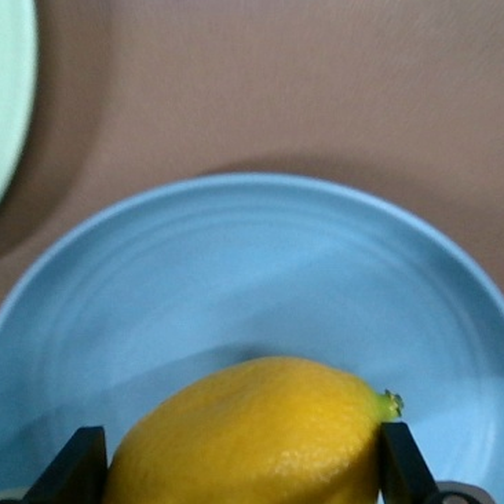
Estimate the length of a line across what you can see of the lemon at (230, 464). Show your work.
Real size ≈ 6.9 cm
Endpoints: (112, 464), (378, 464)
Size in the image = 378 - 112 = 266 px
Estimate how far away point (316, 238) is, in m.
0.179
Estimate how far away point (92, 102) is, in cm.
17.7
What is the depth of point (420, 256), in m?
0.175
